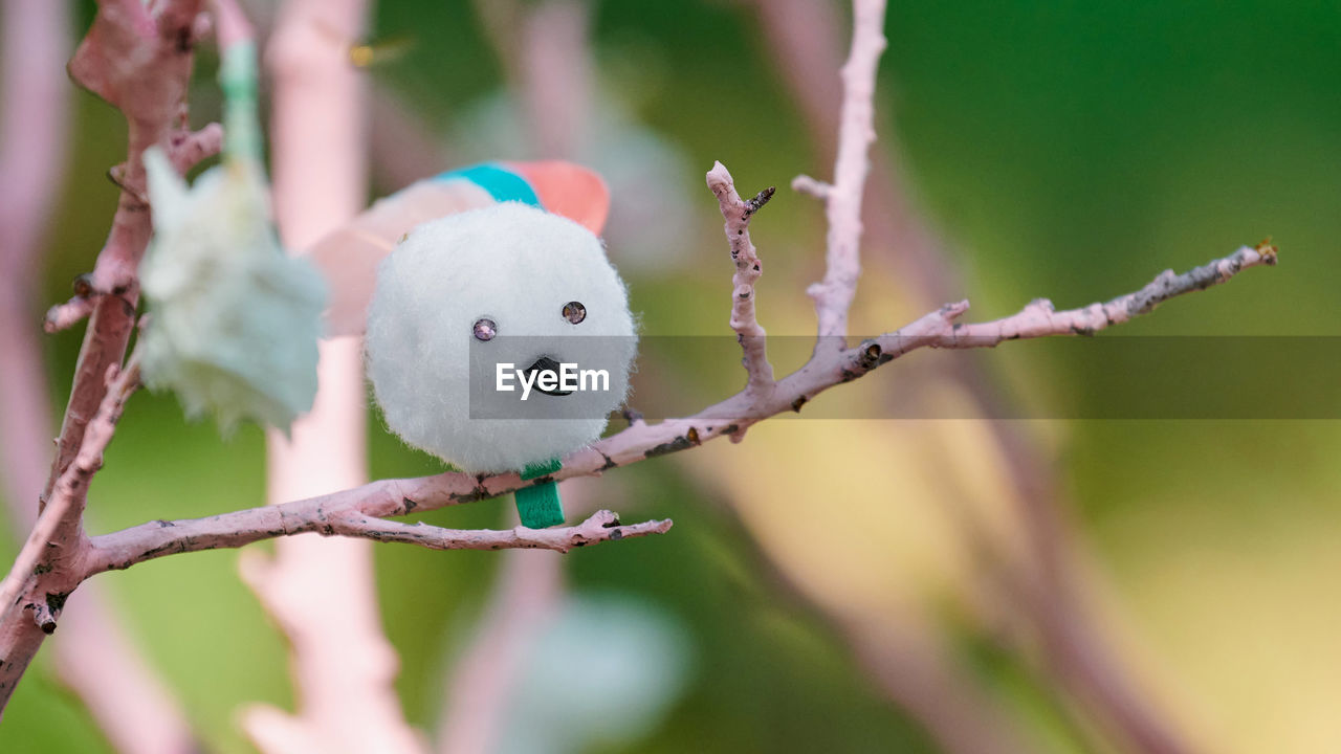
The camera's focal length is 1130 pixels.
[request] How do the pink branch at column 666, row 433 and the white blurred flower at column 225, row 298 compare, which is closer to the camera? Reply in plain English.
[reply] Going with the white blurred flower.
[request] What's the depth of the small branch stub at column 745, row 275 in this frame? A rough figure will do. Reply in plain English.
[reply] Looks like 17 cm.
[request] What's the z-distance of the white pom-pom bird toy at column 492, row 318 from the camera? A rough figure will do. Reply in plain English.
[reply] 16 cm.
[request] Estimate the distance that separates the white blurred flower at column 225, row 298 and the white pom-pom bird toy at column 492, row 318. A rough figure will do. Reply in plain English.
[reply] Estimated: 4 cm.
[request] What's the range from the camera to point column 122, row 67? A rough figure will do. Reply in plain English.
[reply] 14 cm, roughly.
